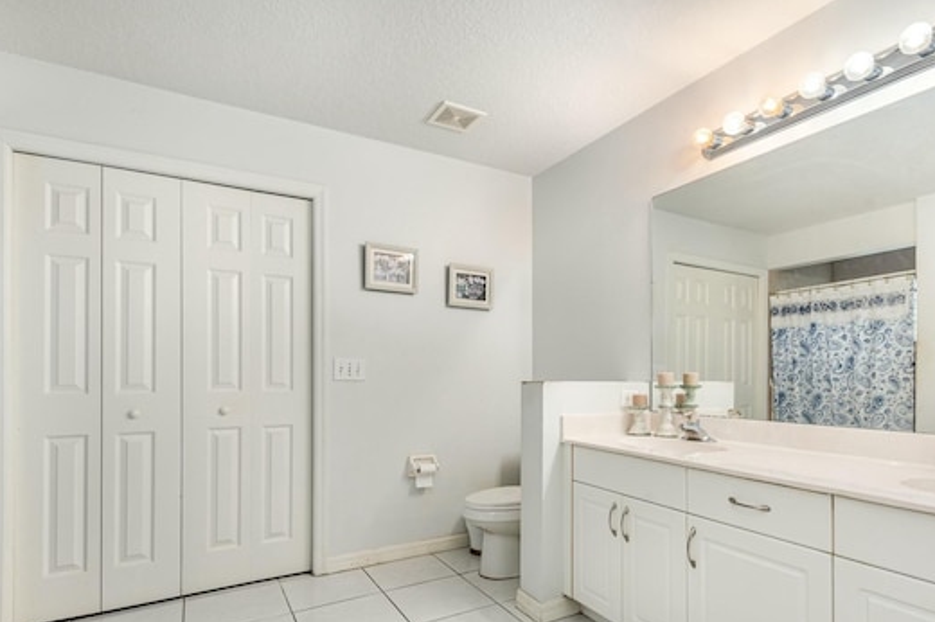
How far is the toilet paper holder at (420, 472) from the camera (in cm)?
286.9
